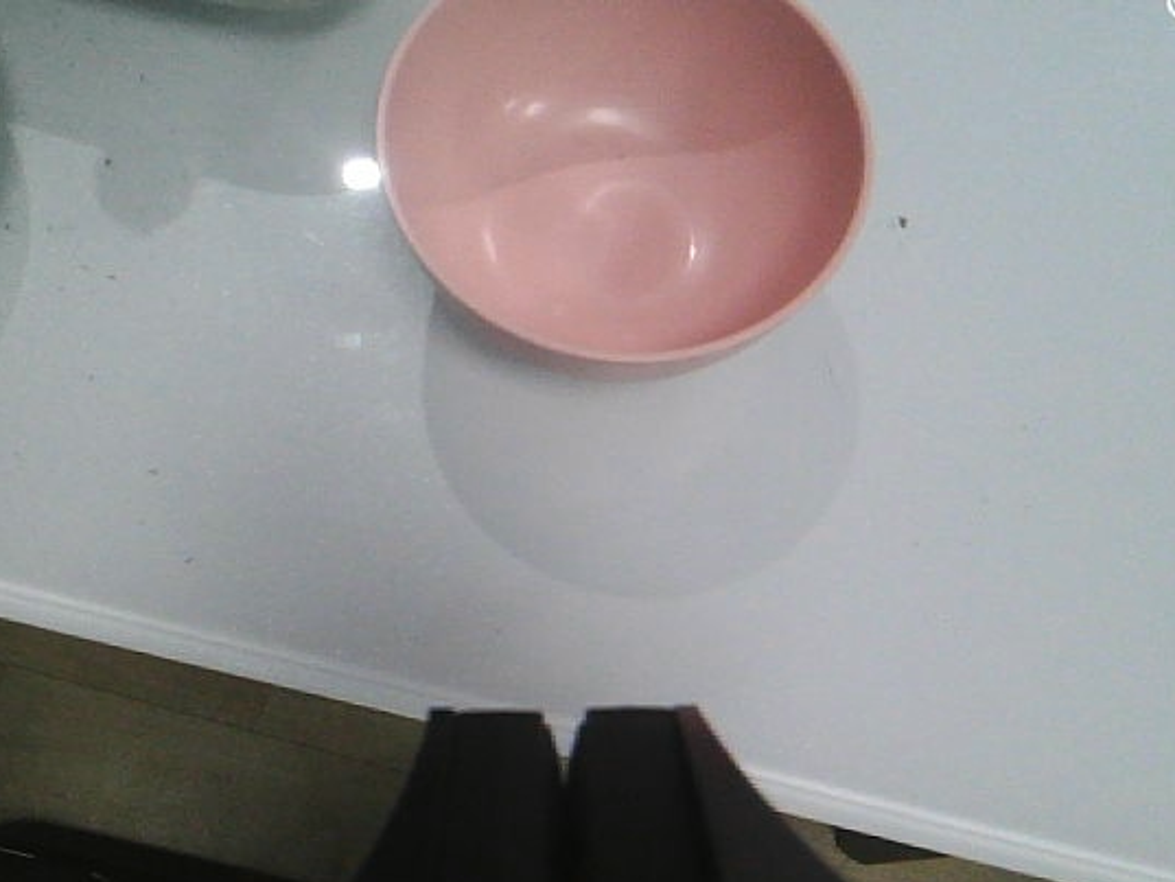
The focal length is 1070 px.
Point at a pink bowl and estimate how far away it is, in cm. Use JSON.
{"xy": [631, 176], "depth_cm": 34.4}
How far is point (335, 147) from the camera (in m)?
0.355
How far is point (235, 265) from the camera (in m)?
0.340
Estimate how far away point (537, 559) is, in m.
0.319
